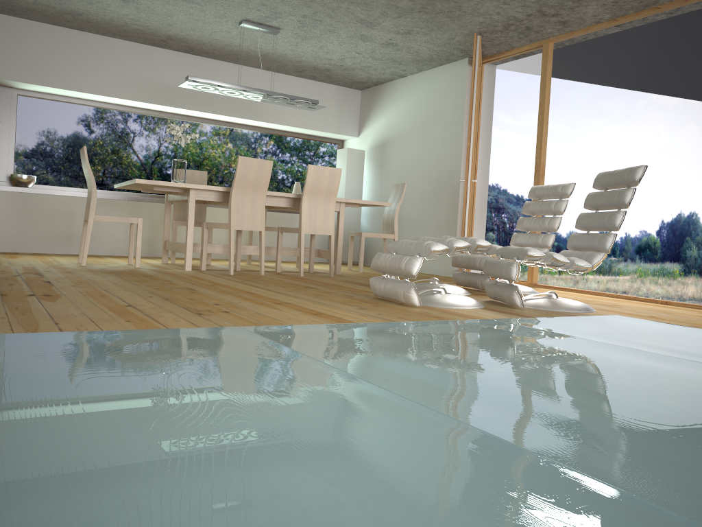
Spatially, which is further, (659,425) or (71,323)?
(71,323)

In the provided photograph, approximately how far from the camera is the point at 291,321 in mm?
2739

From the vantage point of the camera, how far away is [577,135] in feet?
18.6

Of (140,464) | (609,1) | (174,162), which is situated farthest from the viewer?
(174,162)

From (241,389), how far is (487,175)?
232 inches

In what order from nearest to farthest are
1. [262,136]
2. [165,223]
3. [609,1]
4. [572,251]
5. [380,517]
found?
[380,517] < [572,251] < [609,1] < [165,223] < [262,136]

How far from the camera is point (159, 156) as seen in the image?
7.59m

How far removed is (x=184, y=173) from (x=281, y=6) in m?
1.78

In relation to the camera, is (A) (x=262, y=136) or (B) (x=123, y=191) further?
(A) (x=262, y=136)

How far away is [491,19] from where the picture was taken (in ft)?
18.3

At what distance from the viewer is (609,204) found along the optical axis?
408 centimetres

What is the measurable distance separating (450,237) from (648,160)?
221 centimetres

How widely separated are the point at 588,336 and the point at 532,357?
2.48 ft

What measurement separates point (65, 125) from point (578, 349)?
646 cm

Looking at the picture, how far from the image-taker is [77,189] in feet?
23.2

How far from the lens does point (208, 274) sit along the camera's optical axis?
5.06 meters

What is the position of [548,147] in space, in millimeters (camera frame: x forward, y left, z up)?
(5952, -1937, 960)

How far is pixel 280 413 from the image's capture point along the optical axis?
4.44 ft

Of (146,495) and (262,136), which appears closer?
(146,495)

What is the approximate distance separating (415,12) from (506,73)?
55.0 feet

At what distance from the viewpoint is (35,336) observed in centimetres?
204

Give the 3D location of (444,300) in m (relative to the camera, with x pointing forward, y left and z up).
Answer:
(3.73, -0.57, -0.34)

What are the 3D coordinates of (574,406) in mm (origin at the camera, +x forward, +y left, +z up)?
(1567, -575, -416)
